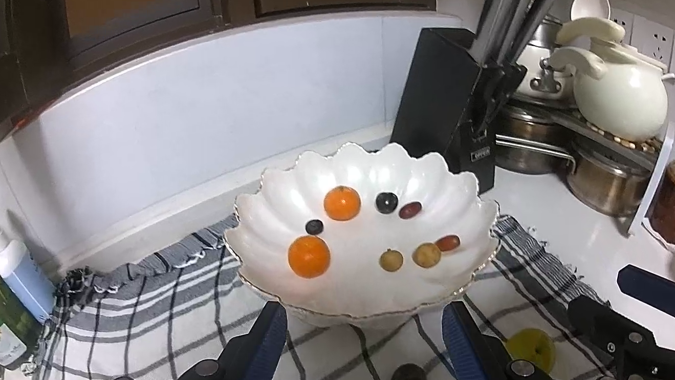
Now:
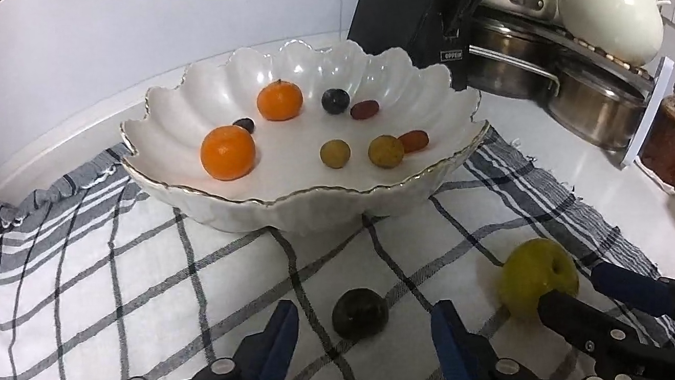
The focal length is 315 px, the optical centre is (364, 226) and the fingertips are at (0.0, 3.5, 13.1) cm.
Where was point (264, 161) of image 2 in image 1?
[334, 260]
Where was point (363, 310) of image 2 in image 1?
[410, 377]
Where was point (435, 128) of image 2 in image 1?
[465, 232]
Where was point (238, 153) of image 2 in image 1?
[318, 259]
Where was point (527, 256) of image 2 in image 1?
[520, 343]
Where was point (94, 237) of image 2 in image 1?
[199, 314]
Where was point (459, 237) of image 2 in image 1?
[479, 321]
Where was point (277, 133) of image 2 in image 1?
[342, 233]
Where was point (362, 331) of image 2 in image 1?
out of view
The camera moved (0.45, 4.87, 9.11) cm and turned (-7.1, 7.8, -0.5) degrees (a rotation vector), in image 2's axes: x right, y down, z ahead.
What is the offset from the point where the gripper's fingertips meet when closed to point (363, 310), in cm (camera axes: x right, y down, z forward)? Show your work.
Same point in image 1: (410, 377)
Lens distortion: too large to triangulate
Depth ~ 14.8 cm
Right of the camera = (x - centre x) * depth / focal length = (363 - 364) * 14.8 / 315 = 0.0 cm
Down from the camera = (y - centre y) * depth / focal length = (310 - 226) * 14.8 / 315 = 3.9 cm
From the fingertips = (right, down, depth) - fingertips = (0.0, 3.9, 14.8) - (0.0, 3.5, 13.1) = (0.0, 0.4, 1.7) cm
If I closed now, would that point be between the fingertips? no
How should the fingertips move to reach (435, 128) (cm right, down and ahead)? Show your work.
Same point in image 1: (465, 232)
Lens distortion: too large to triangulate
Depth ~ 25.5 cm
Right of the camera ~ 6.1 cm
Down from the camera ~ -8.4 cm
From the fingertips = (right, down, depth) - fingertips = (6.1, -8.4, 25.5) - (0.0, 3.5, 13.1) = (6.1, -11.9, 12.4) cm
If I closed now, would that point be between the fingertips? no
